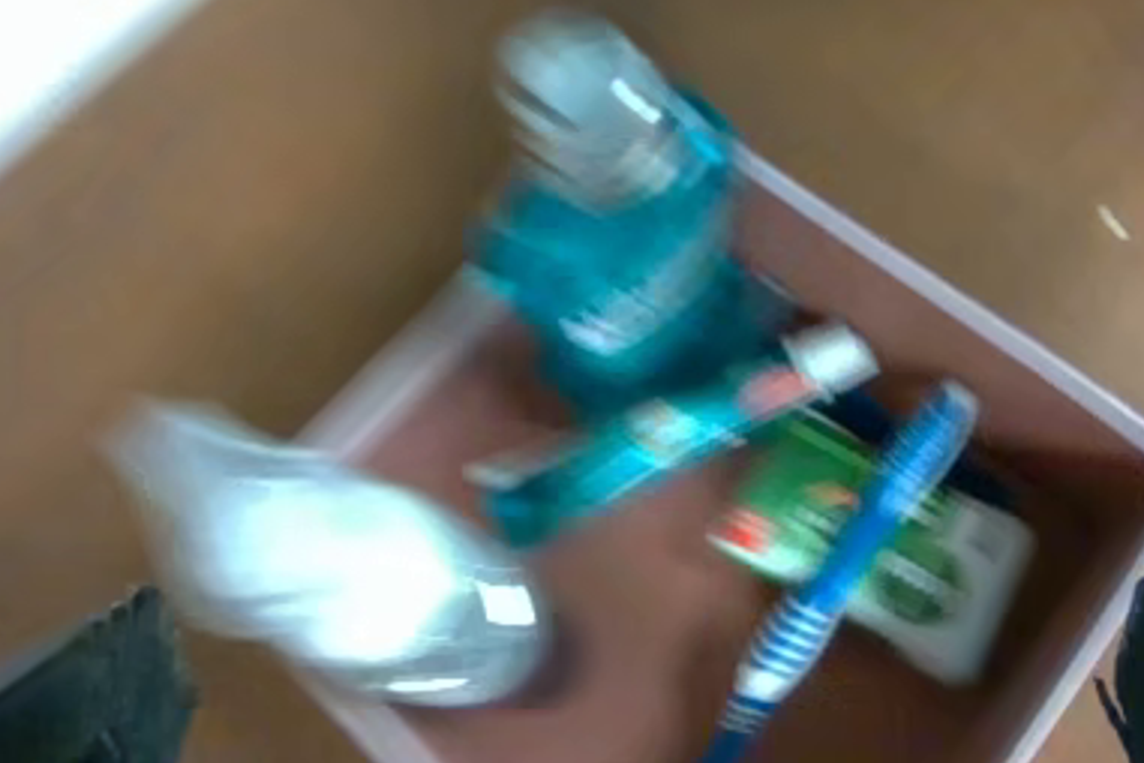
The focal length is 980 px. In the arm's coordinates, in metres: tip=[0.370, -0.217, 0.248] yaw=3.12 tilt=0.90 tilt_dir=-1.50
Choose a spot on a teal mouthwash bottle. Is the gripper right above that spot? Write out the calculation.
Teal mouthwash bottle: pixel (644, 307)
Spot straight below the gripper: (741, 713)
Gap right in the image: about -0.022 m
Gap up in the image: about 0.108 m
Image right, in the arm's axes = (cos(yaw), sin(yaw)) = (cos(3.12), sin(3.12)) = (-1.000, 0.022)
Image up, in the arm's axes = (-sin(yaw), cos(yaw)) = (-0.022, -1.000)
Move = gap right * image right + gap up * image up = -0.022 * (-1.000, 0.022) + 0.108 * (-0.022, -1.000) = (0.020, -0.108) m
Goal = tip + move = (0.370, -0.217) + (0.020, -0.108) = (0.390, -0.325) m
Distance to move = sqrt(0.020^2 + (-0.108)^2) = 0.110 m
Lined up (within 0.02 m)? 0.110 >= 0.02, so no
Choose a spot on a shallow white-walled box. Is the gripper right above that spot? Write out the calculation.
Shallow white-walled box: pixel (884, 752)
Spot straight below the gripper: (741, 713)
Gap right in the image: about 0.045 m
Gap up in the image: about -0.012 m
Image right, in the arm's axes = (cos(yaw), sin(yaw)) = (cos(3.12), sin(3.12)) = (-1.000, 0.022)
Image up, in the arm's axes = (-sin(yaw), cos(yaw)) = (-0.022, -1.000)
Move = gap right * image right + gap up * image up = 0.045 * (-1.000, 0.022) + (-0.012) * (-0.022, -1.000) = (-0.045, 0.013) m
Goal = tip + move = (0.370, -0.217) + (-0.045, 0.013) = (0.325, -0.204) m
Distance to move = sqrt((-0.045)^2 + 0.013^2) = 0.047 m
Lined up (within 0.02 m)? 0.047 >= 0.02, so no
